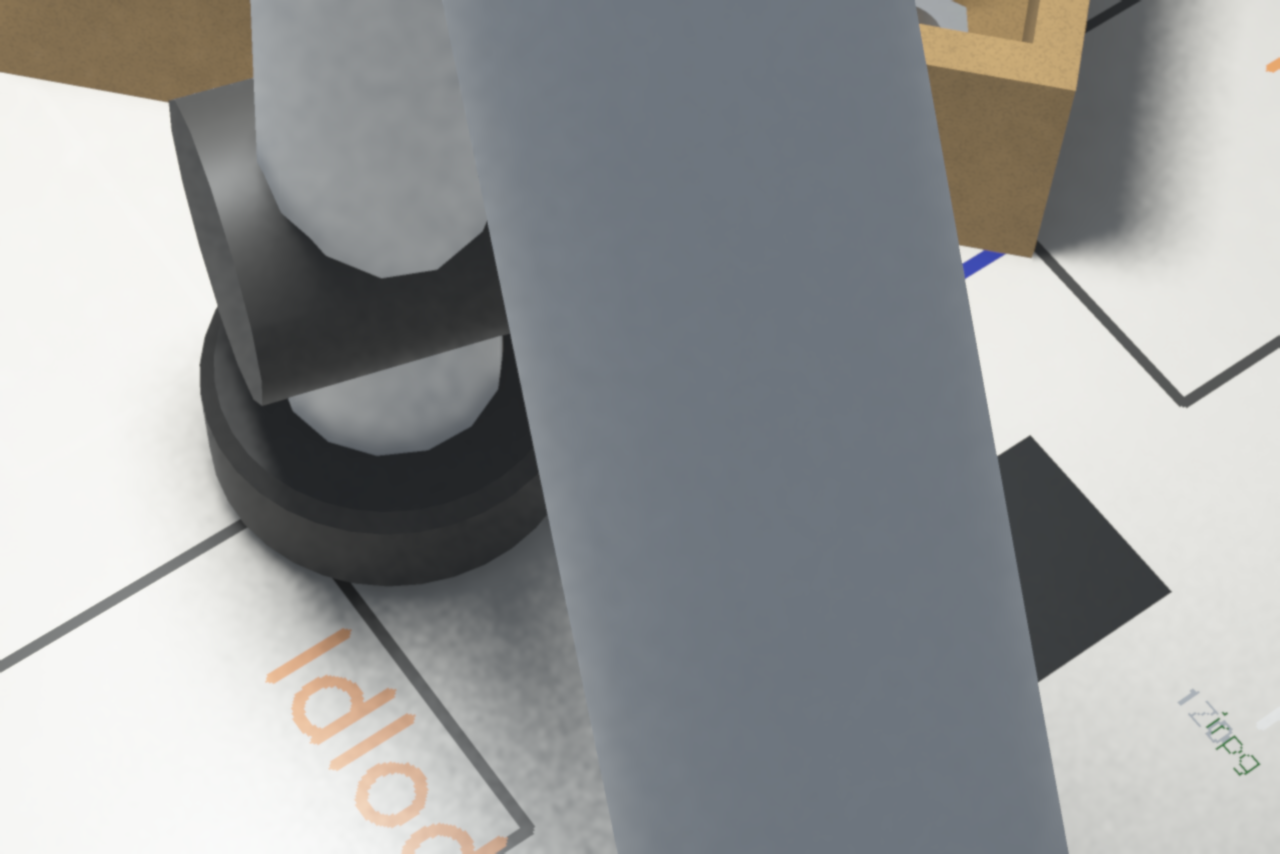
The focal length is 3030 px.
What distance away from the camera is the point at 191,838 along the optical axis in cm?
72.5

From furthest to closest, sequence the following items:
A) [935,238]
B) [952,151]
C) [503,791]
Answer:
[952,151], [503,791], [935,238]

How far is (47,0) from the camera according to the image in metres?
0.806

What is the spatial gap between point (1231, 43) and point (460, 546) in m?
0.277

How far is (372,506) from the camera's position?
2.404ft

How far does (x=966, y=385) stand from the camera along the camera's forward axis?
1.183 feet

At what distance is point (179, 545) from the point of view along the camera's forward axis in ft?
2.510

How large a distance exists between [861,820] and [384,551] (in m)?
0.398

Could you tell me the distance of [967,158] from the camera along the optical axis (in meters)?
0.786

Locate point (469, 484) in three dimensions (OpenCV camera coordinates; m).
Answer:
(-0.041, 0.014, 0.737)

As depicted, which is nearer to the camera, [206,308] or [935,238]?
[935,238]

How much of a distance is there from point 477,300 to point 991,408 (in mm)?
174

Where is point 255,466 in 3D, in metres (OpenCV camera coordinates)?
(-0.094, 0.010, 0.738)

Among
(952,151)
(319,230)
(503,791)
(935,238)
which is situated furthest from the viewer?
(952,151)

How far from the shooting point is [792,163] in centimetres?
34.2

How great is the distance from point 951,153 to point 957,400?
1.430ft

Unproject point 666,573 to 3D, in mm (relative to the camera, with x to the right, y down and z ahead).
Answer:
(3, 17, 352)

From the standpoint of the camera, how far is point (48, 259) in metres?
0.808

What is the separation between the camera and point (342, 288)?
0.663 m

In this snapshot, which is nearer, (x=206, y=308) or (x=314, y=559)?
(x=314, y=559)

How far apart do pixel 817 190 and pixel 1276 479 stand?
468 millimetres

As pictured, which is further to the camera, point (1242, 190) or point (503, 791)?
point (1242, 190)

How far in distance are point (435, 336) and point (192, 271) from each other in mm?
145
